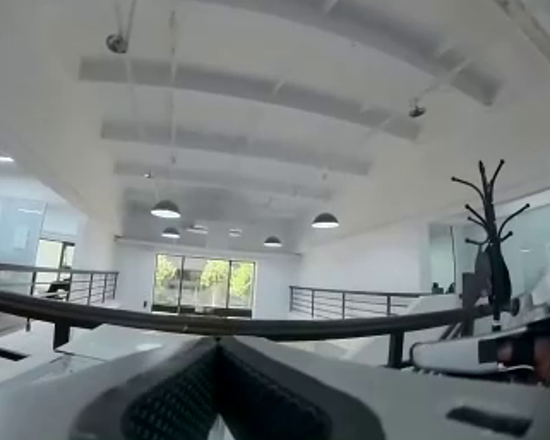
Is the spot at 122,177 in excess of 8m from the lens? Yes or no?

No.

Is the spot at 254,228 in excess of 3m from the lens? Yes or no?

Yes.

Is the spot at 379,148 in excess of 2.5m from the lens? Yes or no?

Yes.

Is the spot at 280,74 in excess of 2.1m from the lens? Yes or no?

Yes.

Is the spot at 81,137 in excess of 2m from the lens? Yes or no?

Yes.

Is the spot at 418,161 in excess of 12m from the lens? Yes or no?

No.

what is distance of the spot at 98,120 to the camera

Approximately 3.77m.

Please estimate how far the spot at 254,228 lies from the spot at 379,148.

Approximately 3.59m.

